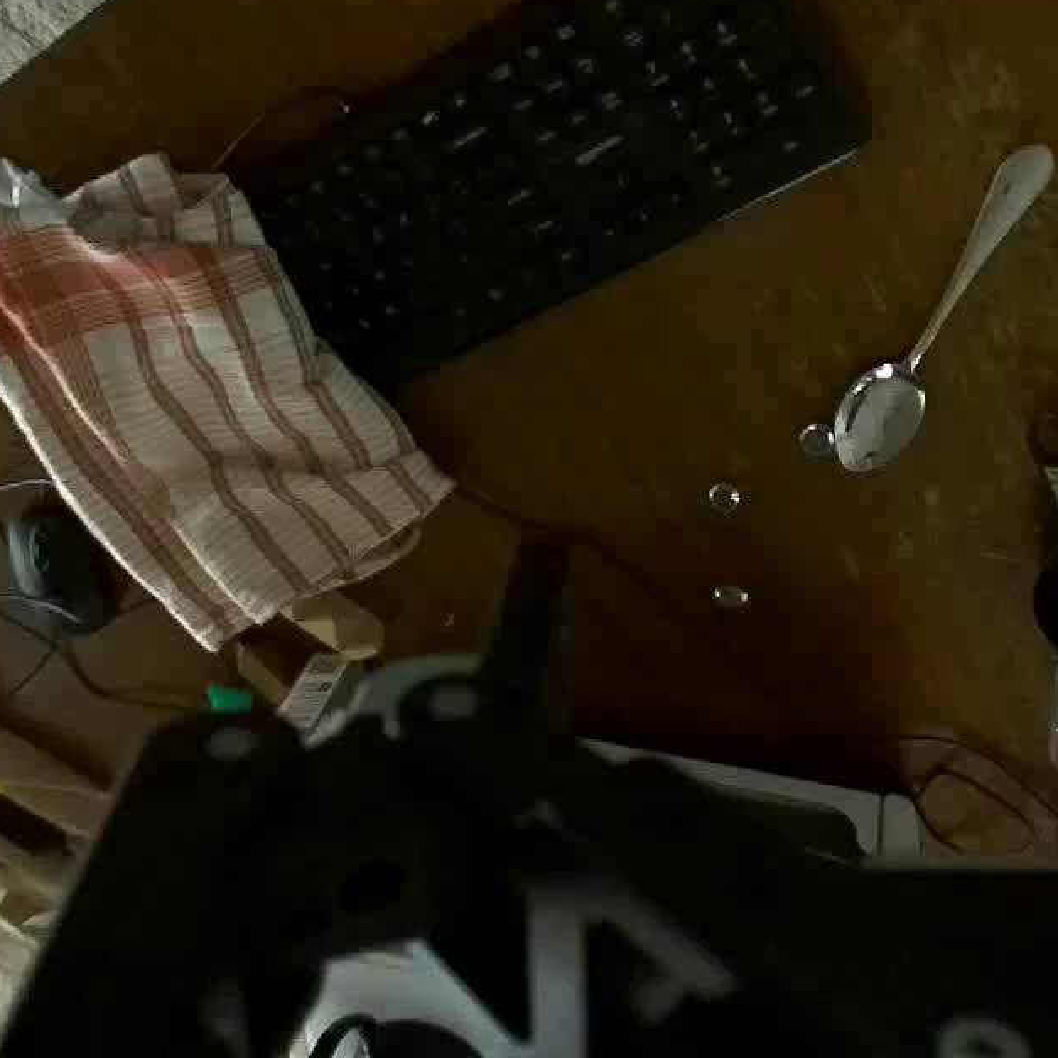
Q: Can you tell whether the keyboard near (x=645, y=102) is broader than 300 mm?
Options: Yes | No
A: No
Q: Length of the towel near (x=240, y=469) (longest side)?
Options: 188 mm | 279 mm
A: 279 mm
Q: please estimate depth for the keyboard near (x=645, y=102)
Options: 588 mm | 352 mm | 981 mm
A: 588 mm
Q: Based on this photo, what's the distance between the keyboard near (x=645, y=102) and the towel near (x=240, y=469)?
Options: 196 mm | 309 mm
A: 309 mm
